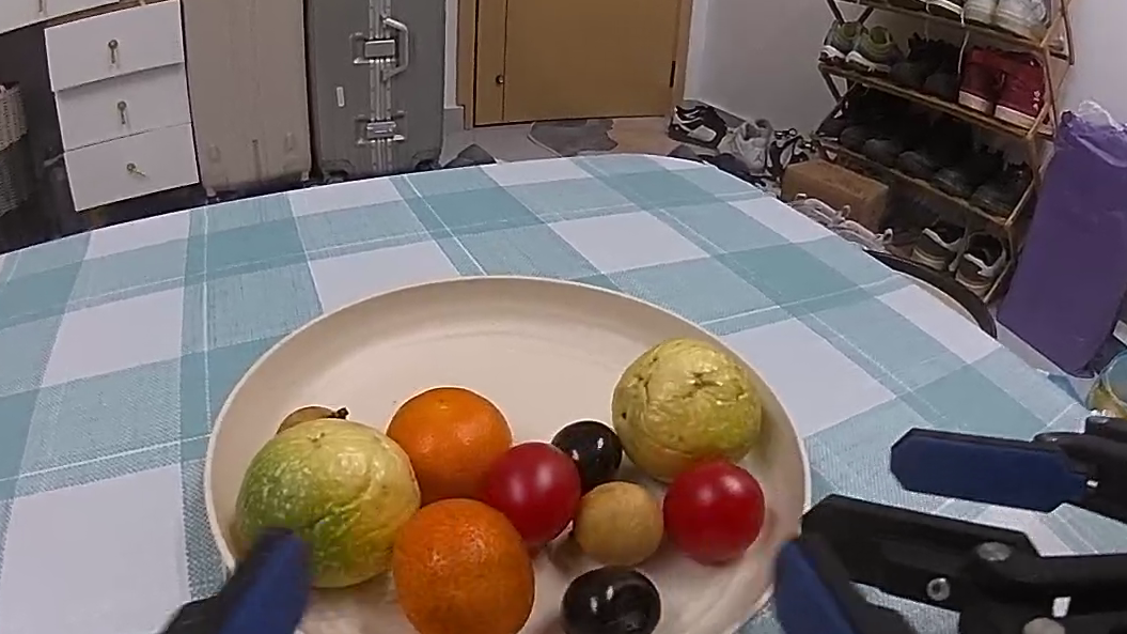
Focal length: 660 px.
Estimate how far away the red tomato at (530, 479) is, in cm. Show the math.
Physical size ≈ 2.8 cm
Edge pixels: (506, 453), (572, 525)
Size in the image = √((572 - 506)² + (525 - 453)²) = 98 px
Distance = focal length · physical size / size in the image = 660 · 2.8 / 98 = 18.9 cm
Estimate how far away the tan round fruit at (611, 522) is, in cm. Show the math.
Physical size ≈ 2.5 cm
Edge pixels: (577, 515), (663, 533)
Size in the image = √((663 - 577)² + (533 - 515)²) = 88 px
Distance = focal length · physical size / size in the image = 660 · 2.5 / 88 = 18.8 cm
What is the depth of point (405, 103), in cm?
166.9
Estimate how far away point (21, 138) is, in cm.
129.3
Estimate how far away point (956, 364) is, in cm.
30.8
